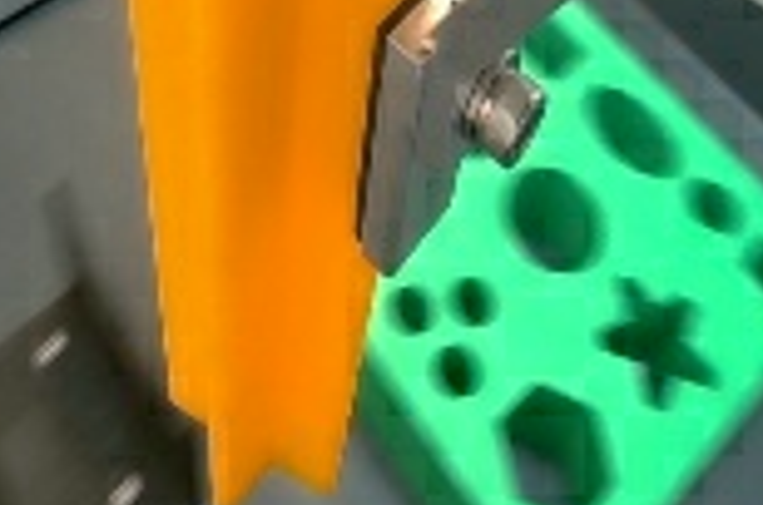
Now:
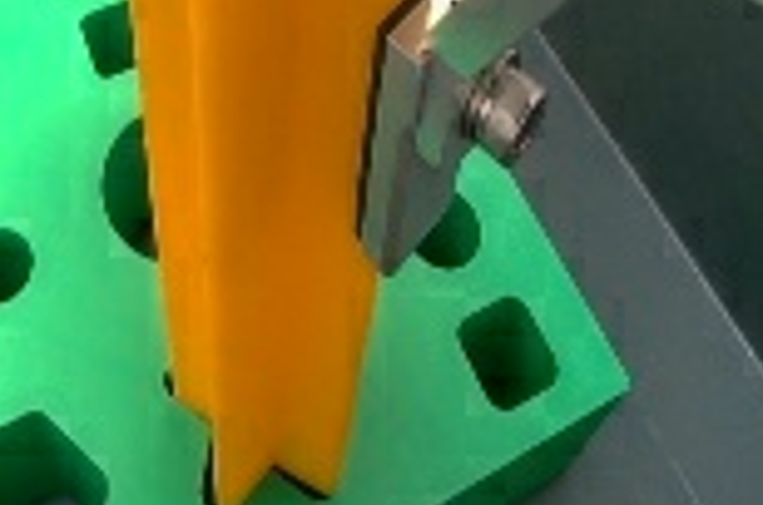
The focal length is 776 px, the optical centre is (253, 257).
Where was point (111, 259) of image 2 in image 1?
[536, 279]
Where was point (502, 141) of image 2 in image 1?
on the gripper
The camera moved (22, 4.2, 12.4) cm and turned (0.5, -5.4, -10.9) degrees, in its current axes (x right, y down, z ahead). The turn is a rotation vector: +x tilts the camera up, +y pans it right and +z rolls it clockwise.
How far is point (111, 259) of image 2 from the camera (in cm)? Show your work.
Match in image 1: (536, 279)
Lens distortion: small
Corrected for the turn = (536, 279) rotated by (-0.5, 5.4, 10.9) degrees = (611, 349)
Shift in x = 611 - 111 = 500 px
Pixels from centre = 611 - 253 = 358 px
Depth = (focal length * move right - pixels from centre * move ahead) / shift = (776 * 22 - 358 * 12.4) / 500 = (17072 - 4439.2) / 500 = 12632.8 / 500 = 25.3 cm
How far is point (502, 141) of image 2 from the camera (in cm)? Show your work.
Match in image 1: it moves with the camera, so can't triangulate
Estimated depth: about 11.3 cm
